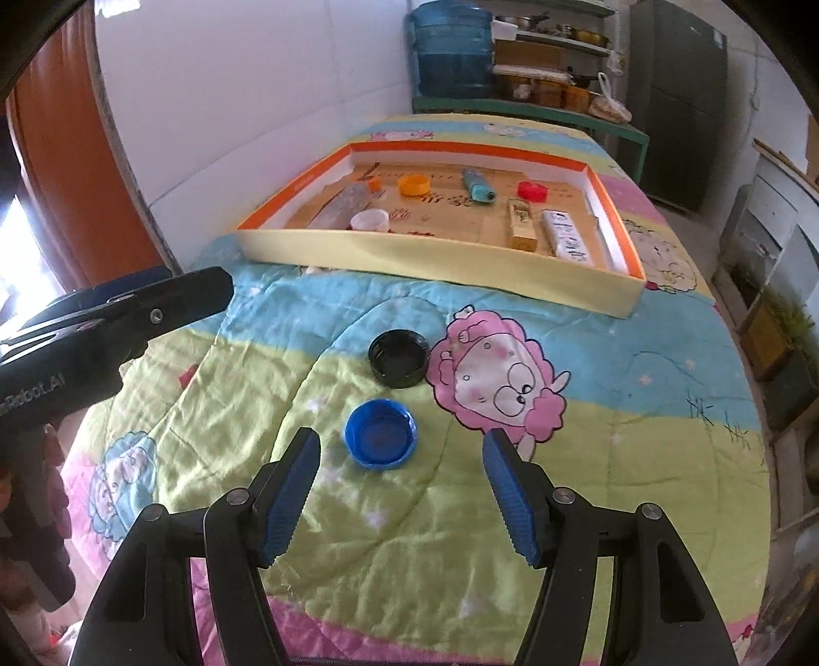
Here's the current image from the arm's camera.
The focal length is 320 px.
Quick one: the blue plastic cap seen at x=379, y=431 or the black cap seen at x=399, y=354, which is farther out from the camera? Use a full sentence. Checking the black cap seen at x=399, y=354 against the blue plastic cap seen at x=379, y=431, the farther from the camera turns out to be the black cap.
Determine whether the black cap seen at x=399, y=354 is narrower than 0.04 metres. Yes
